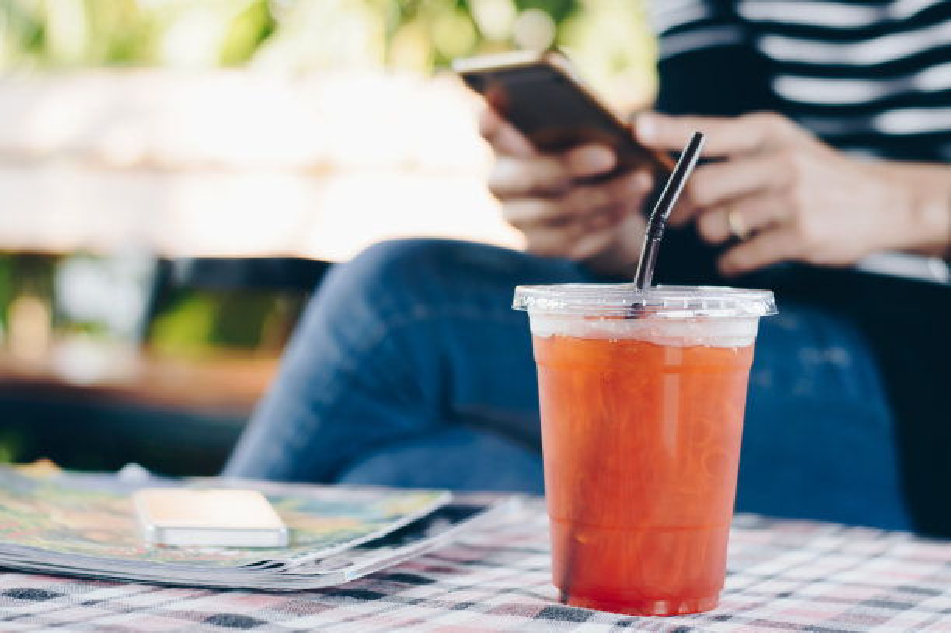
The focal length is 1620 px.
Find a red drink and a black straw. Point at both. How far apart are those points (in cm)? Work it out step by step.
Red drink: at (642, 437), depth ≈ 60.9 cm
Black straw: at (665, 210), depth ≈ 62.1 cm
Difference across the image ≈ 8.7 cm
Depth difference = 62.1 - 60.9 = 1.2 cm
Straight-line distance = √(difference across the image² + depth difference²) = √(8.7² + 1.2²) = 8.8 cm
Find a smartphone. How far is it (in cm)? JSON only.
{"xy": [553, 106], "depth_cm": 84.8}
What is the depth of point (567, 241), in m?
0.95
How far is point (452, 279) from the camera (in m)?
0.90
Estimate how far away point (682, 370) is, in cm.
60.9
